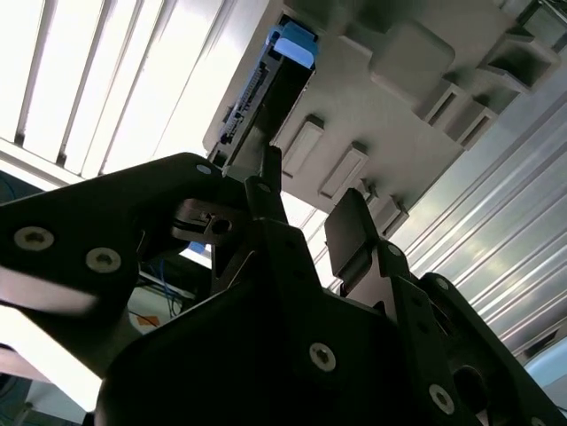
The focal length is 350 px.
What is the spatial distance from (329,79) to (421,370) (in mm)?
258

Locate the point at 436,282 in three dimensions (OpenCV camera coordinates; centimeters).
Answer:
(5.2, 2.4, 11.8)

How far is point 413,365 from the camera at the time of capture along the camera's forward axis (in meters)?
0.073

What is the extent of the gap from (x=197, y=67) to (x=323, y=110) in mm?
113

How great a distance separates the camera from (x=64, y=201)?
76mm

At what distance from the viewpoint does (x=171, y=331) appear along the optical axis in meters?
0.065

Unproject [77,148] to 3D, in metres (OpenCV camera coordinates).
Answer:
(-0.197, -0.060, 0.334)

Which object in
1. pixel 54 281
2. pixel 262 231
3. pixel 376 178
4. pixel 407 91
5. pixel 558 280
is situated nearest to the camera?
pixel 54 281

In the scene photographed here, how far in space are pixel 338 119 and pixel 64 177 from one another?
276mm

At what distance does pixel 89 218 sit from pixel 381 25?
26.7 centimetres

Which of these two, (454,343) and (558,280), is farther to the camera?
(558,280)

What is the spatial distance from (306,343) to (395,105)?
0.899 ft

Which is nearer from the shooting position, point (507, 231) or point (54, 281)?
point (54, 281)

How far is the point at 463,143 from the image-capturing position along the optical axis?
295mm

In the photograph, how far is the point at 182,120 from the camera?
0.317m

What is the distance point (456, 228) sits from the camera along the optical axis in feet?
1.205

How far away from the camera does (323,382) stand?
6.1cm

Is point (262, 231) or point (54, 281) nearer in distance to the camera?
point (54, 281)

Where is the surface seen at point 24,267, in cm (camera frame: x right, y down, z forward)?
(-4.5, 1.0, 6.0)

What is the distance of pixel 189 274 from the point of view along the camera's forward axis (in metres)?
1.352

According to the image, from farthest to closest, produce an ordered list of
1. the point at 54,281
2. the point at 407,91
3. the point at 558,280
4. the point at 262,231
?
the point at 558,280, the point at 407,91, the point at 262,231, the point at 54,281

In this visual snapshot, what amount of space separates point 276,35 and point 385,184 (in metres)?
0.209

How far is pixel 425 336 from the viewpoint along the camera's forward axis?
0.082 m
